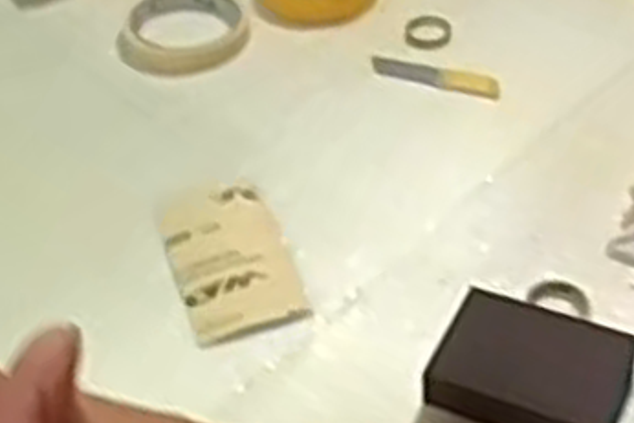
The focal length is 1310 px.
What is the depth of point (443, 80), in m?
0.92
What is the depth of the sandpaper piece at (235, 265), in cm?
77.2
